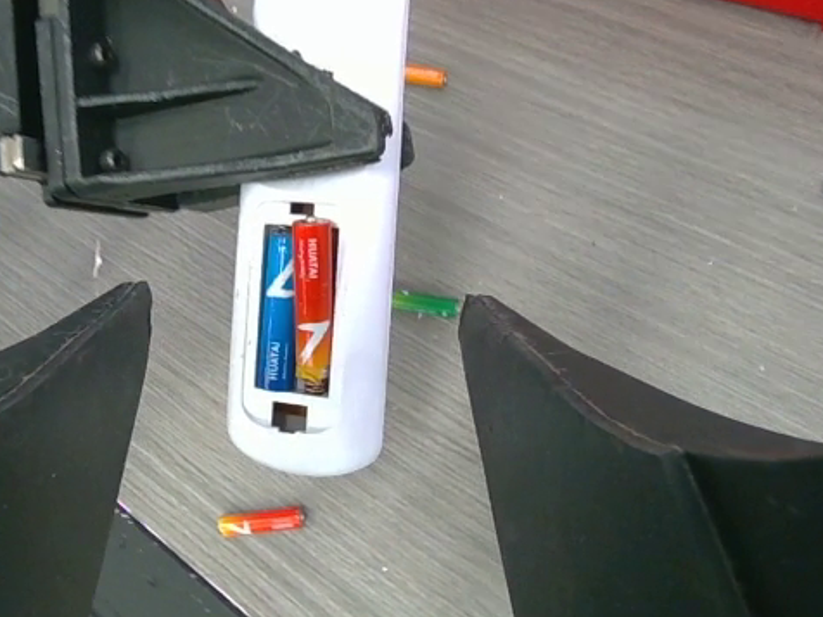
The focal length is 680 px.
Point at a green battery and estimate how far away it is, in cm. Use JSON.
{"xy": [410, 303], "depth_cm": 34.9}
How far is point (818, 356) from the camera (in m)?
0.306
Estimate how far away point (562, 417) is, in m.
0.091
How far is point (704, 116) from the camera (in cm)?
35.2
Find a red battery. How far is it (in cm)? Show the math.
Location: (315, 265)
Endpoints: (312, 218), (317, 392)
Size in pixels = sqrt((317 - 312)**2 + (392 - 218)**2) = 174 px
True size ~ 4.6 cm
Depth = focal length * true size / size in pixels = 680 * 4.6 / 174 = 18.0 cm
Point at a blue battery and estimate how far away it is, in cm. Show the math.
Location: (275, 363)
Endpoints: (275, 225), (275, 389)
Size in pixels = 389 - 225 = 164 px
True size ~ 4.4 cm
Depth = focal length * true size / size in pixels = 680 * 4.4 / 164 = 18.2 cm
